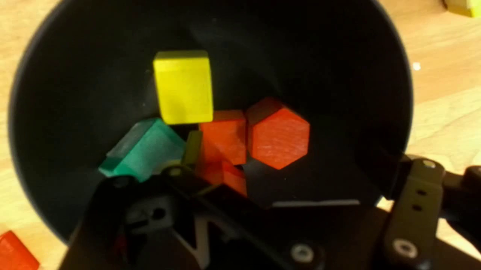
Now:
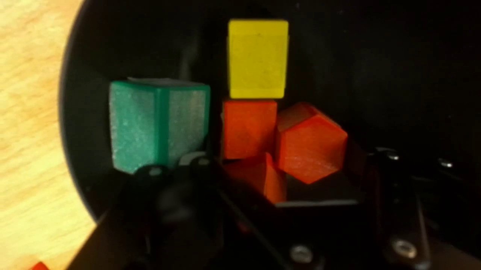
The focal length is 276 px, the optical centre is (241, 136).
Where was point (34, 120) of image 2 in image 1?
hidden
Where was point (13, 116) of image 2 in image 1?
out of view
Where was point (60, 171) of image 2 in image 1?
hidden
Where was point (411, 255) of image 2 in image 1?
on the gripper
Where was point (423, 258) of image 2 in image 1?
on the gripper
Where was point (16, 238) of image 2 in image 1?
out of view
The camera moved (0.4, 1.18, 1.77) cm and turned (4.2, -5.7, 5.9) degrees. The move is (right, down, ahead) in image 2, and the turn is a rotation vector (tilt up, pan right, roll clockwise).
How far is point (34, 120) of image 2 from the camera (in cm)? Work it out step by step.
In image 1: hidden, so can't triangulate
Depth ≈ 16.7 cm
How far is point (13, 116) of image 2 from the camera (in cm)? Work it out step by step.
In image 1: out of view, so can't triangulate
Depth ≈ 16.6 cm
